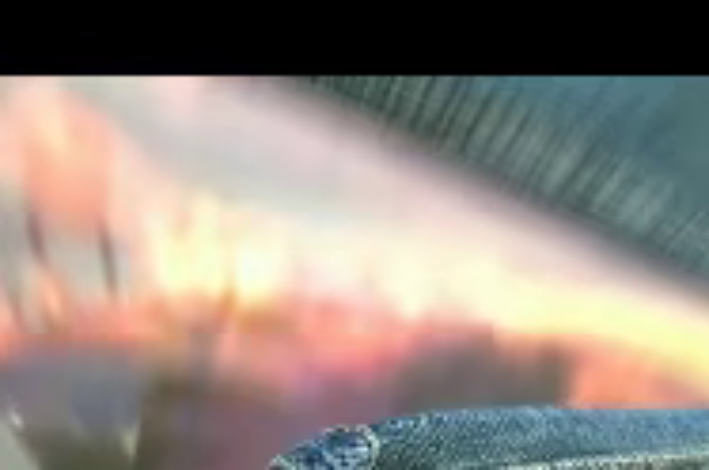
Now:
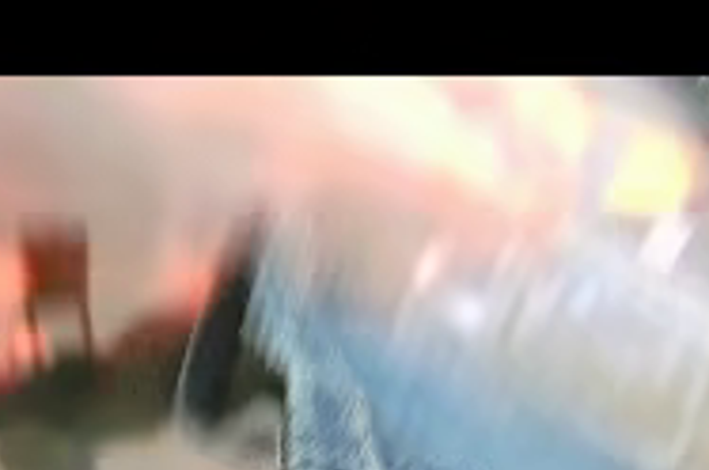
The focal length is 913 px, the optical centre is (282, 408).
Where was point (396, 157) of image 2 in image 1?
[312, 298]
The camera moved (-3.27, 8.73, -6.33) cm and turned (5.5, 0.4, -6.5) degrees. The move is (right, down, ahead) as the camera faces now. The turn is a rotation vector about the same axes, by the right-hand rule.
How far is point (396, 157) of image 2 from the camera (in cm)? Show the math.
Match in image 1: (312, 298)
Lens distortion: small
Corrected for the turn = (312, 298) rotated by (-5.5, -0.4, 6.5) degrees = (313, 390)
Shift in y = 390 - 157 = 233 px
Pixels from centre = 390 - 408 = -18 px
Depth = (focal length * move down - pixels from centre * move ahead) / shift = (913 * 8.73 - (-18) * (-6.33)) / 233 = (7970.49 - 113.94) / 233 = 7856.55 / 233 = 33.7 cm
